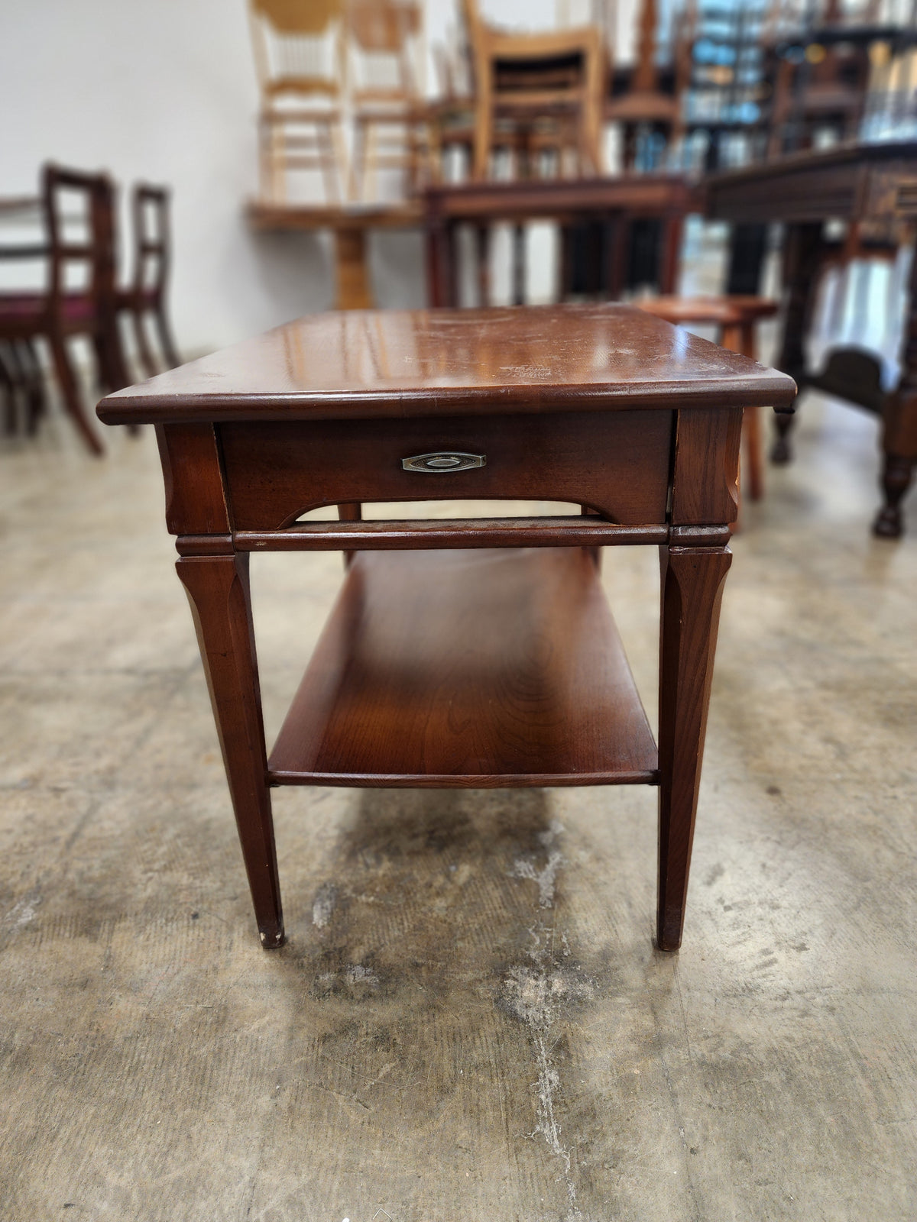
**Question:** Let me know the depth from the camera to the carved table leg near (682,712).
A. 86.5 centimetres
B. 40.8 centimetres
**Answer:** A

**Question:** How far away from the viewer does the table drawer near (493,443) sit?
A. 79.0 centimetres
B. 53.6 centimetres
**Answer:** A

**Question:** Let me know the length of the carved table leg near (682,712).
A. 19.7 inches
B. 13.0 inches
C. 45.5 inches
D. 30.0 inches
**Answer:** B

